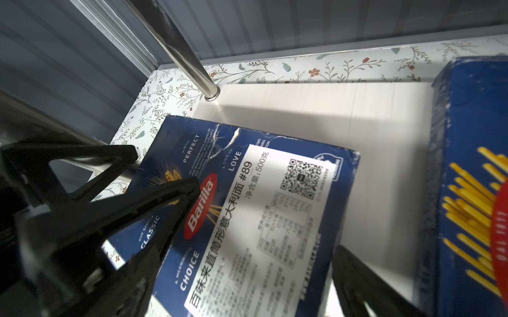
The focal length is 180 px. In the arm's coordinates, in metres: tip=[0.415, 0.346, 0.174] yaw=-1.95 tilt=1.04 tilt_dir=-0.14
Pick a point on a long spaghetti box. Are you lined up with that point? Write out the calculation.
Long spaghetti box: at (249, 256)
Where the gripper would land if it went straight down: (254, 256)
Gap right in the image ≈ -0.003 m
Gap up in the image ≈ 0.000 m
Image right, in the arm's axes = (cos(yaw), sin(yaw)) = (cos(-1.95), sin(-1.95)) = (-0.370, -0.929)
Image up, in the arm's axes = (-sin(yaw), cos(yaw)) = (0.929, -0.370)
Move = gap right · image right + gap up · image up = -0.003 · (-0.370, -0.929) + 0.000 · (0.929, -0.370) = (0.001, 0.003) m
Target = tip + move = (0.415, 0.346) + (0.001, 0.003) = (0.416, 0.349) m
Length of the move = √(0.001² + 0.003²) = 0.003 m
Lined up (within 0.02 m)? 0.003 < 0.02, so yes
